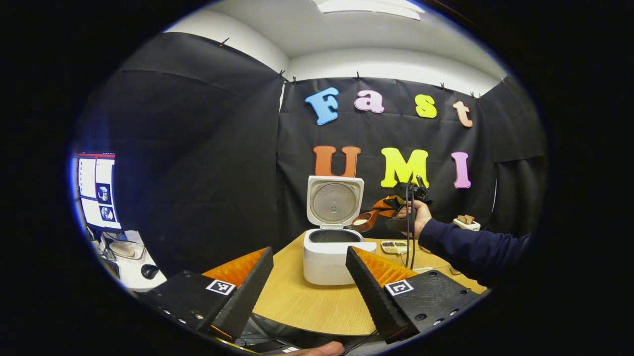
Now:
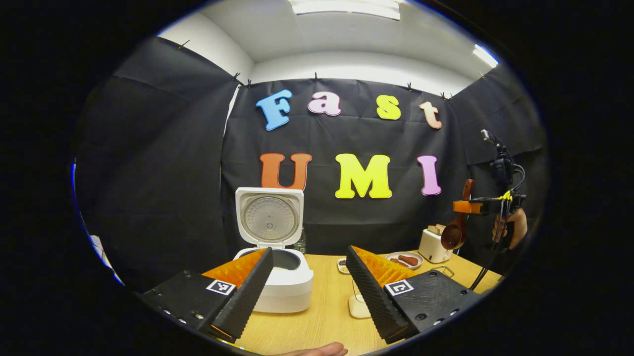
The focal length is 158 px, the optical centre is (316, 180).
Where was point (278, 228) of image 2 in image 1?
[340, 211]
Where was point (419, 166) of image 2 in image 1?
[453, 161]
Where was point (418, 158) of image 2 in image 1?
[452, 154]
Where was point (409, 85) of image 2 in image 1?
[442, 85]
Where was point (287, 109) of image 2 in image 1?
[335, 105]
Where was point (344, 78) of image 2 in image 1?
[384, 78]
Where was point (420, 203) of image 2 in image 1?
[453, 195]
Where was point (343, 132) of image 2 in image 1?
[387, 128]
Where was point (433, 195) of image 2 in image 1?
[464, 188]
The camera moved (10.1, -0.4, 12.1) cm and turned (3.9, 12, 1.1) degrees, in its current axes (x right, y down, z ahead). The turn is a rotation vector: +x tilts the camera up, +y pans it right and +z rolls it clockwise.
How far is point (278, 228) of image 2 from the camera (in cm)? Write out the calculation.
In image 1: (340, 211)
Lens distortion: too large to triangulate
Depth by eye ≈ 51.4 cm
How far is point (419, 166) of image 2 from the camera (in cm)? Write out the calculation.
In image 1: (453, 161)
Lens distortion: too large to triangulate
Depth by eye ≈ 82.3 cm
